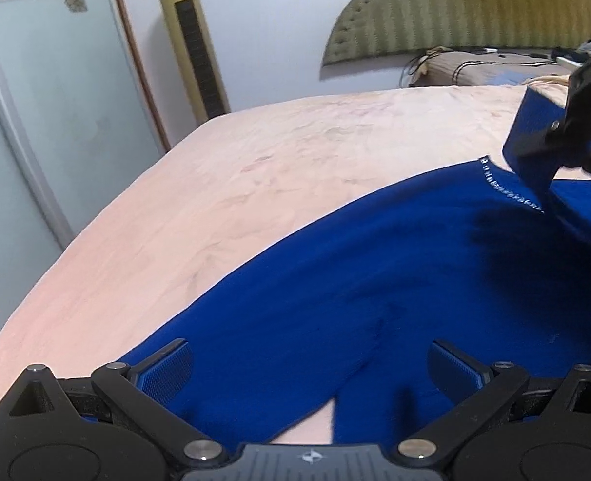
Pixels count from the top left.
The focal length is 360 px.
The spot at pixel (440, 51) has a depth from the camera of 120.1 centimeters.
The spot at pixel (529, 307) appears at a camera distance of 18.3 centimeters.
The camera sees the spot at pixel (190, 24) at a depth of 102.5 centimeters.
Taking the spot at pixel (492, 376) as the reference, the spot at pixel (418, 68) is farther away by 113.3 centimeters.
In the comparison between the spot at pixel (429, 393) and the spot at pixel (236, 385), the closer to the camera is the spot at pixel (429, 393).
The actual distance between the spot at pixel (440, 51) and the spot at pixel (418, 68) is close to 12.8 centimeters.
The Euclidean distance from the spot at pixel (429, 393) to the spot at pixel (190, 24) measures 124.8 centimeters.
